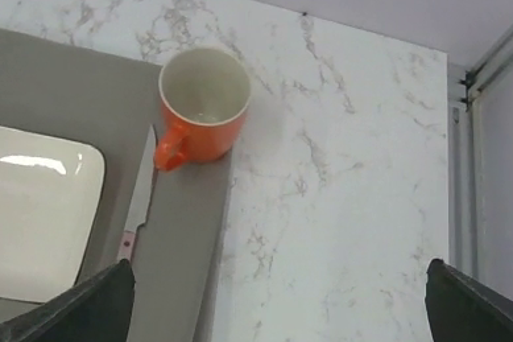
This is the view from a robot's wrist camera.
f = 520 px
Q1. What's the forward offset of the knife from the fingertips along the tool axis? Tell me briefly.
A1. 24.3 centimetres.

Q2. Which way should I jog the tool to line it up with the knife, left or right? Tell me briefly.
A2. Looks like left.

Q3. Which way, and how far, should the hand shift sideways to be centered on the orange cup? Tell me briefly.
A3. It comes to 7.6 centimetres left.

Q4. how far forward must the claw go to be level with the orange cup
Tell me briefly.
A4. Close to 33.7 centimetres.

